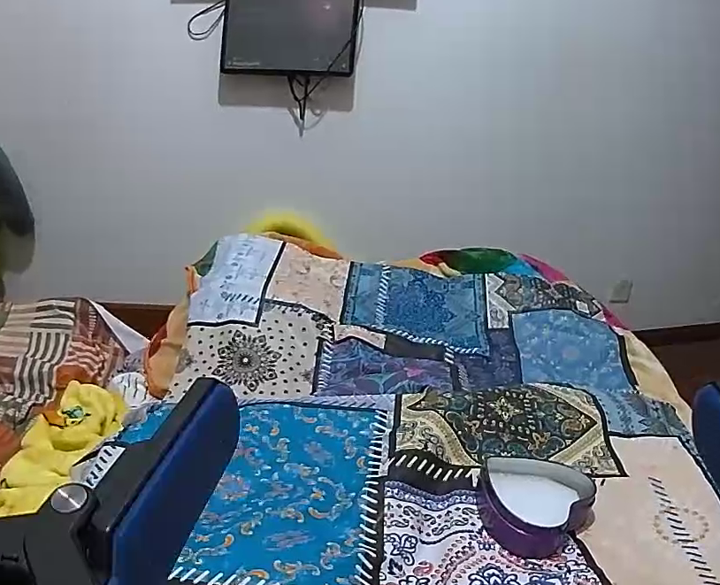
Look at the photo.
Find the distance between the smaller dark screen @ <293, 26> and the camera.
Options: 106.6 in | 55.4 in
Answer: 55.4 in
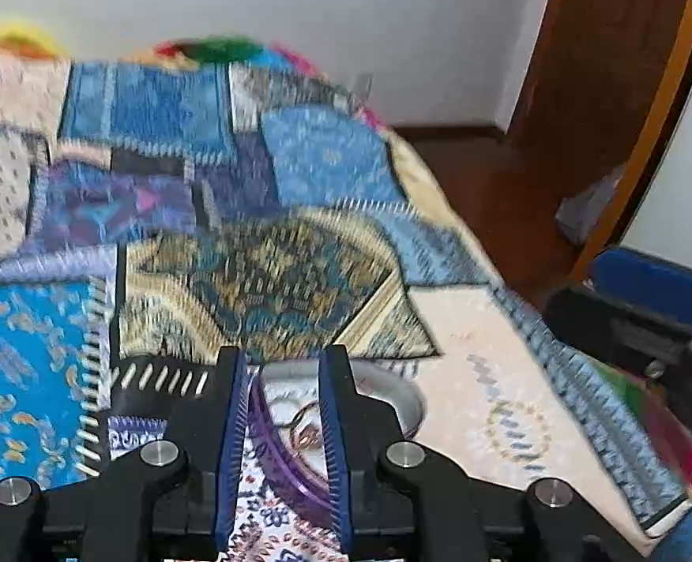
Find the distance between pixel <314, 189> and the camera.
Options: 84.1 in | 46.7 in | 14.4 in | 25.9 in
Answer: 25.9 in
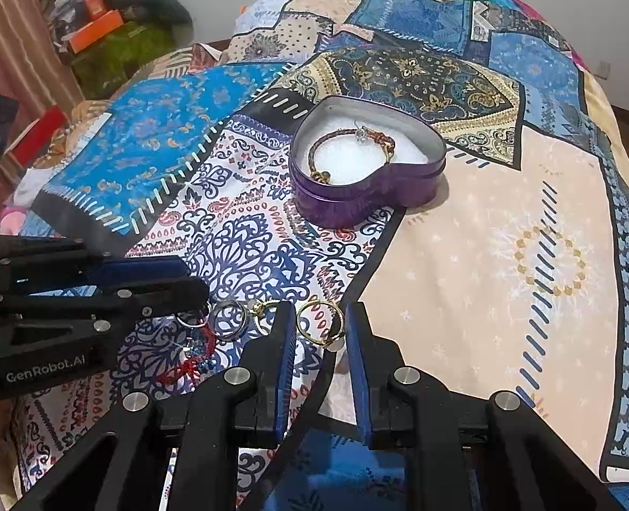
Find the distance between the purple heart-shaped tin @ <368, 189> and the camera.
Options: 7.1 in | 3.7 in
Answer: 7.1 in
